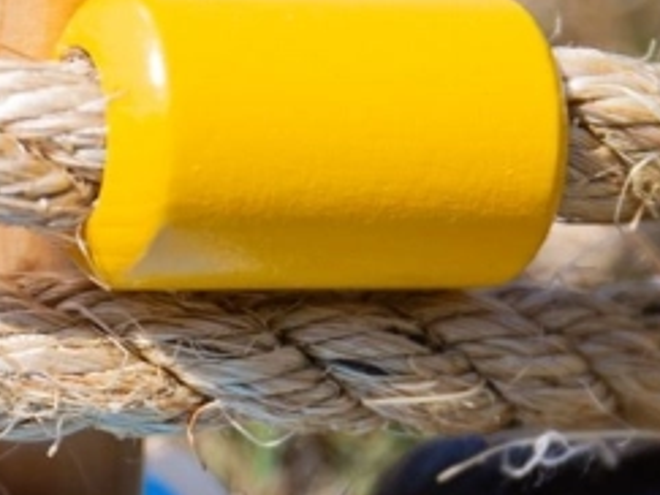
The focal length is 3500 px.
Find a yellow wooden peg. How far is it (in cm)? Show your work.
Location: (321, 134)
Endpoints: (110, 129), (566, 145)
Span in the image = √((566 - 110)² + (145 - 129)²) = 456 px
True span ≈ 3.7 cm
Depth = focal length × true span / span in the image = 3500 × 3.7 / 456 = 28.4 cm
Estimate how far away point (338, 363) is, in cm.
29.7
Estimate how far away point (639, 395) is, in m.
0.308
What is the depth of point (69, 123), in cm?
28.3
